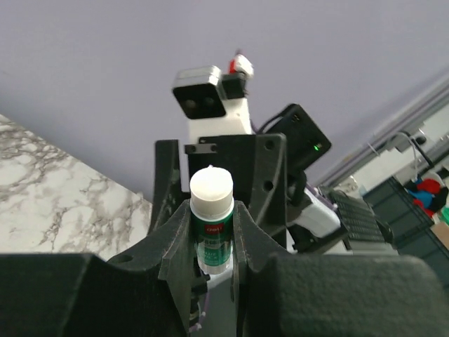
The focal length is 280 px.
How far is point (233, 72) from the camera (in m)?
0.241
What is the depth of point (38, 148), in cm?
63.6
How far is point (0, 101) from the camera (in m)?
0.634
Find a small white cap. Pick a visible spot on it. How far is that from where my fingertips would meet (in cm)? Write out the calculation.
Where the fingertips would meet: pixel (214, 206), depth: about 14.9 cm
Small white cap: pixel (211, 184), depth: about 11.3 cm
Ahead = object depth - fingertip depth = 11.3 - 14.9 = -3.6 cm
Right of the fingertips: about 0.0 cm
Down from the fingertips: about -1.4 cm
Distance = sqrt(ahead^2 + right^2 + down^2) = sqrt((-3.6)^2 + 0.0^2 + (-1.4)^2) = 3.9 cm
